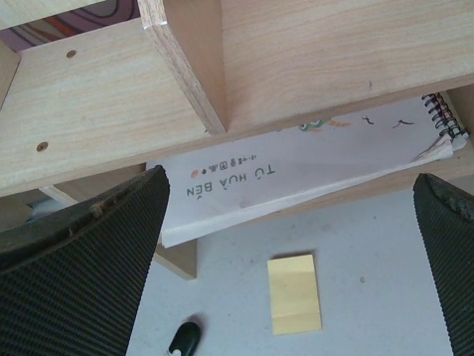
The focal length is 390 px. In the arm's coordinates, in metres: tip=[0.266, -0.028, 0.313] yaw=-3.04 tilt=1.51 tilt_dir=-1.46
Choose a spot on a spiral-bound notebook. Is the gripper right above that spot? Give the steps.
Spiral-bound notebook: at (227, 184)
Spot straight below the gripper: (358, 330)
Gap right in the picture ≈ -0.099 m
Gap up in the picture ≈ 0.098 m
Picture right, in the arm's axes = (cos(yaw), sin(yaw)) = (cos(-3.04), sin(-3.04)) = (-0.995, -0.101)
Picture up, in the arm's axes = (-sin(yaw), cos(yaw)) = (0.101, -0.995)
Move = gap right * picture right + gap up * picture up = -0.099 * (-0.995, -0.101) + 0.098 * (0.101, -0.995) = (0.108, -0.088) m
Target = tip + move = (0.266, -0.028) + (0.108, -0.088) = (0.374, -0.116) m
Length of the move = sqrt(0.108^2 + (-0.088)^2) = 0.139 m
Lined up (within 0.02 m)? 0.139 >= 0.02, so no
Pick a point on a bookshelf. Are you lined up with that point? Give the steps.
Bookshelf: at (449, 12)
Spot straight below the gripper: (358, 330)
Gap right in the picture ≈ 0.096 m
Gap up in the picture ≈ 0.149 m
Picture right, in the arm's axes = (cos(yaw), sin(yaw)) = (cos(-3.04), sin(-3.04)) = (-0.995, -0.101)
Picture up, in the arm's axes = (-sin(yaw), cos(yaw)) = (0.101, -0.995)
Move = gap right * picture right + gap up * picture up = 0.096 * (-0.995, -0.101) + 0.149 * (0.101, -0.995) = (-0.080, -0.158) m
Target = tip + move = (0.266, -0.028) + (-0.080, -0.158) = (0.186, -0.186) m
Length of the move = sqrt((-0.080)^2 + (-0.158)^2) = 0.177 m
Lined up (within 0.02 m)? 0.177 >= 0.02, so no
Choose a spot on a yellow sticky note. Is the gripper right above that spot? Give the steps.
Yellow sticky note: at (292, 273)
Spot straight below the gripper: (358, 330)
Gap right in the picture ≈ -0.067 m
Gap up in the picture ≈ 0.058 m
Picture right, in the arm's axes = (cos(yaw), sin(yaw)) = (cos(-3.04), sin(-3.04)) = (-0.995, -0.101)
Picture up, in the arm's axes = (-sin(yaw), cos(yaw)) = (0.101, -0.995)
Move = gap right * picture right + gap up * picture up = -0.067 * (-0.995, -0.101) + 0.058 * (0.101, -0.995) = (0.073, -0.051) m
Target = tip + move = (0.266, -0.028) + (0.073, -0.051) = (0.339, -0.079) m
Length of the move = sqrt(0.073^2 + (-0.051)^2) = 0.089 m
Lined up (within 0.02 m)? 0.089 >= 0.02, so no
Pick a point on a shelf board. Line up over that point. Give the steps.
Shelf board: at (383, 27)
Spot straight below the gripper: (358, 330)
Gap right in the picture ≈ 0.051 m
Gap up in the picture ≈ 0.144 m
Picture right, in the arm's axes = (cos(yaw), sin(yaw)) = (cos(-3.04), sin(-3.04)) = (-0.995, -0.101)
Picture up, in the arm's axes = (-sin(yaw), cos(yaw)) = (0.101, -0.995)
Move = gap right * picture right + gap up * picture up = 0.051 * (-0.995, -0.101) + 0.144 * (0.101, -0.995) = (-0.036, -0.148) m
Target = tip + move = (0.266, -0.028) + (-0.036, -0.148) = (0.230, -0.176) m
Length of the move = sqrt((-0.036)^2 + (-0.148)^2) = 0.152 m
Lined up to begin with (within 0.02 m)? 0.152 >= 0.02, so no
